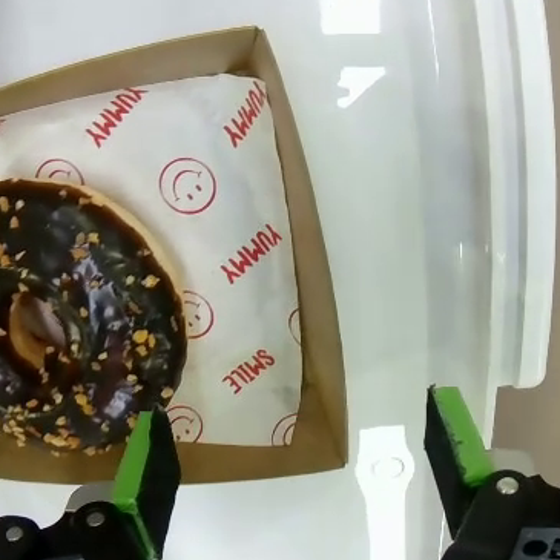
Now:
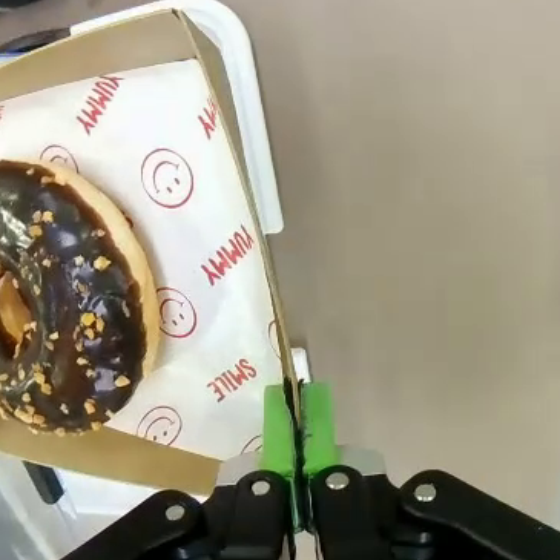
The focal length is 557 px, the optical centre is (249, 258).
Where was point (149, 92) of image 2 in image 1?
moved
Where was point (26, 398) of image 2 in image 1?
moved
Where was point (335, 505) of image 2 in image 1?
on the gripper
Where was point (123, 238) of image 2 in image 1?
moved
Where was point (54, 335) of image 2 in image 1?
moved
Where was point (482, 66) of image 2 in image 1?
out of view
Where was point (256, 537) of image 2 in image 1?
on the gripper
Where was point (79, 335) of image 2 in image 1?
moved
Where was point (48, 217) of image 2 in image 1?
moved
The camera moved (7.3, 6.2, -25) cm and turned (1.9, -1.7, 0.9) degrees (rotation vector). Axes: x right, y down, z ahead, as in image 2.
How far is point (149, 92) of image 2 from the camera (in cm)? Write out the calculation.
Same point in image 1: it moved, so can't triangulate
Depth by eye ≈ 14.4 cm
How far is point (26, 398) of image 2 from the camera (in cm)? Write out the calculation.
Same point in image 1: it moved, so can't triangulate
Depth by eye ≈ 15.8 cm
